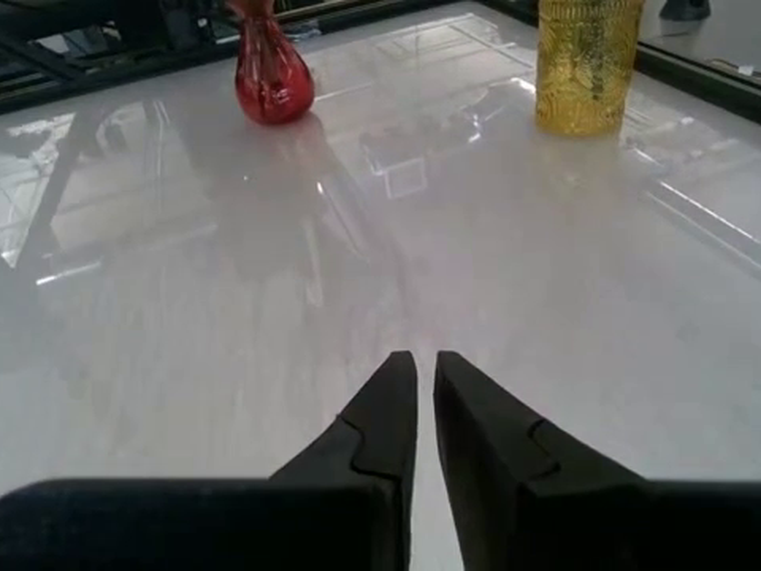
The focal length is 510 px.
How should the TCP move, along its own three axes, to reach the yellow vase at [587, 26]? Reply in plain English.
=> The gripper should go 11.8 cm to the right, 9.7 cm up and 25.4 cm forward.
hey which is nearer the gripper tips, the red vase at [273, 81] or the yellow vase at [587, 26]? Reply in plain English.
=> Closest is the yellow vase.
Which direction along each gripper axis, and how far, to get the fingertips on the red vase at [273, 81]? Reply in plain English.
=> In the end effector's own frame, reaching the red vase at [273, 81] takes a move of 9.9 cm to the left, 6.7 cm up and 36.4 cm forward.
